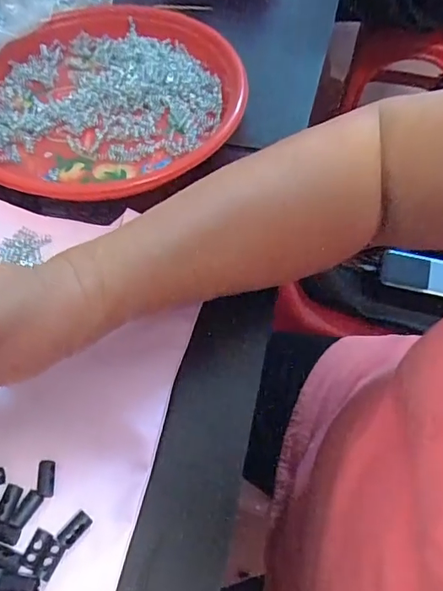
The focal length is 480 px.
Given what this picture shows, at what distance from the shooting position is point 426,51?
3.511ft

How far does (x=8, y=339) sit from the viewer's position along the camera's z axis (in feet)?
0.66

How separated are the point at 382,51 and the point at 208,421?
107.0 cm

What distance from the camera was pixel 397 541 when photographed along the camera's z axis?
241mm

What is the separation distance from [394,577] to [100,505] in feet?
0.49

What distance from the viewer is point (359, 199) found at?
290mm

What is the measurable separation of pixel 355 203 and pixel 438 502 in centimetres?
16.3

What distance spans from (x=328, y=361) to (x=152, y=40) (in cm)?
34.3

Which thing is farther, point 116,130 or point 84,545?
point 116,130

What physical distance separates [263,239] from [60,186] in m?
0.15

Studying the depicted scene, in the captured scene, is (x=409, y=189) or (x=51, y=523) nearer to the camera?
(x=51, y=523)

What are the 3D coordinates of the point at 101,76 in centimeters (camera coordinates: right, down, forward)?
(-10.6, -19.2, 41.7)

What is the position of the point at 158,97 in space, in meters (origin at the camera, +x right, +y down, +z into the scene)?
(-0.054, -0.166, 0.403)

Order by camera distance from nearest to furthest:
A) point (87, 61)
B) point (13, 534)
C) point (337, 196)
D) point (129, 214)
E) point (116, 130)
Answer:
point (13, 534)
point (337, 196)
point (129, 214)
point (116, 130)
point (87, 61)

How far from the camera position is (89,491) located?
0.26m

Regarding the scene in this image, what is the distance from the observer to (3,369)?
0.20 m

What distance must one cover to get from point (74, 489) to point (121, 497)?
28 millimetres

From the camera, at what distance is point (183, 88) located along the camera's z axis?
0.41 metres

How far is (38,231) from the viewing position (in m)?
0.34

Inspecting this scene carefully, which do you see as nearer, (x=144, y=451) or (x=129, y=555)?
(x=129, y=555)

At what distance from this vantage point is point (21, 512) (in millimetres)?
241

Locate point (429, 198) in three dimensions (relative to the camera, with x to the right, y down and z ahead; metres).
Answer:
(0.120, -0.056, 0.292)

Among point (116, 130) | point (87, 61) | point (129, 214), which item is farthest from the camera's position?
point (87, 61)
